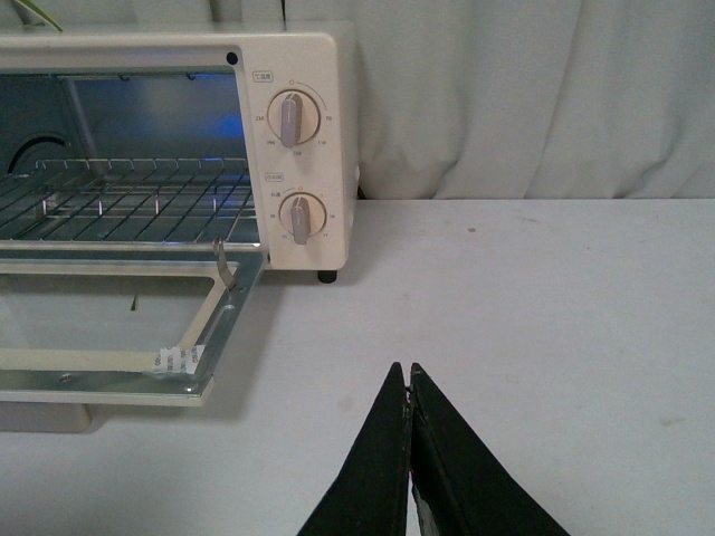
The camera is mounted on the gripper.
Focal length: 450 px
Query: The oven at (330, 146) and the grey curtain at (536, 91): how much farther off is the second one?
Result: approximately 157 mm
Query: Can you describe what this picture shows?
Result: A cream toaster oven with its door open stands at the left of a pale table in front of a curtain, with the dark tips of a gripper at the bottom of the view.
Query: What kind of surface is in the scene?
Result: It is a plain, whitish tabletop with a few faint marks.
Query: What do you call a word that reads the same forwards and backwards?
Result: It is called a palindrome.
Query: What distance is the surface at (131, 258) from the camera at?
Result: approximately 363 mm
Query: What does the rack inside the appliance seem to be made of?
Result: It seems to be made of metal wire.
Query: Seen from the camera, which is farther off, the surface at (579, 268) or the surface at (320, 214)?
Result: the surface at (579, 268)
